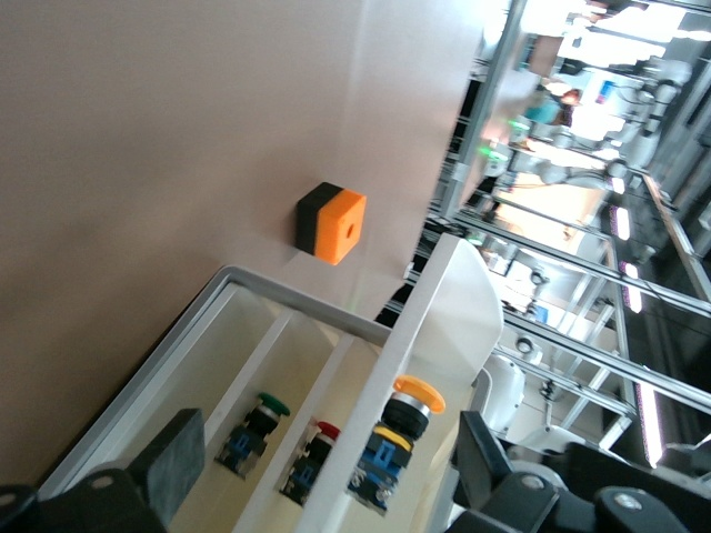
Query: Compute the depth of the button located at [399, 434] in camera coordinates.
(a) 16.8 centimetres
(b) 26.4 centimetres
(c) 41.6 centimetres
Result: b
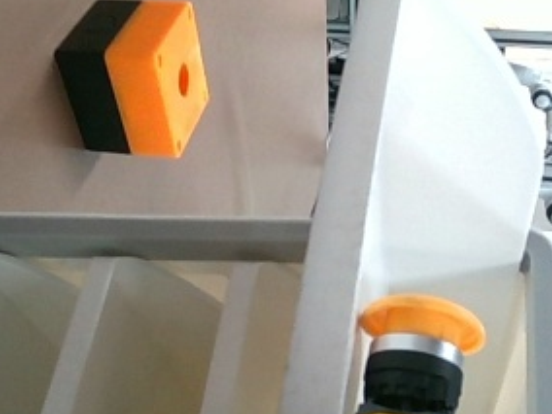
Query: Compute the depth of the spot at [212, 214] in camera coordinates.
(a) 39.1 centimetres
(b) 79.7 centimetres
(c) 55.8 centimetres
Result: b
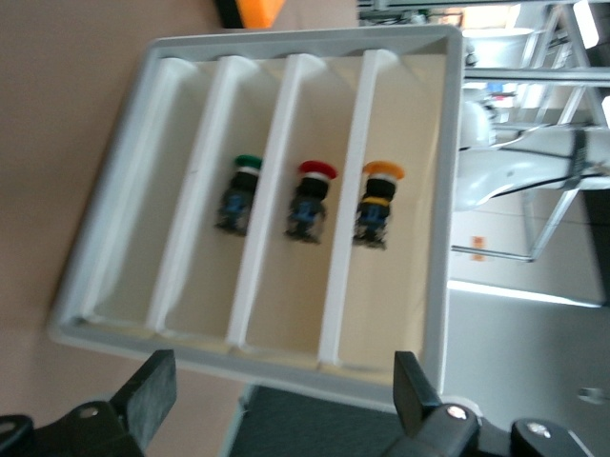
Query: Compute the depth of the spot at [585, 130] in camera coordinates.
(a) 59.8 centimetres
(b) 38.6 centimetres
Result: a
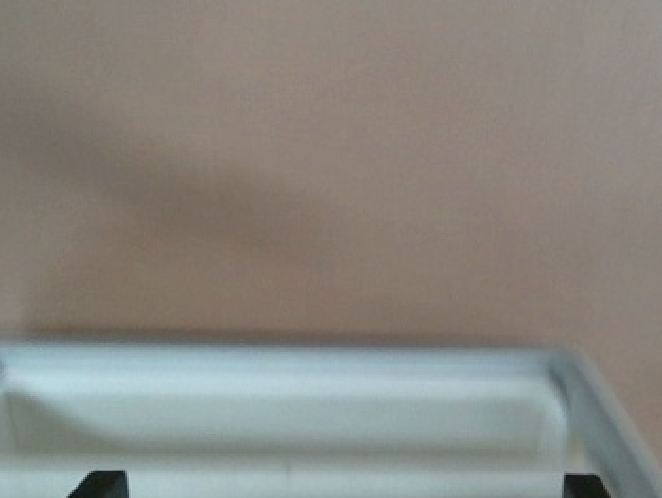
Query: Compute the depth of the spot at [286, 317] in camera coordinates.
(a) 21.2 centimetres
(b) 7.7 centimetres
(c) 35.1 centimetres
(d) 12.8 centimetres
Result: c
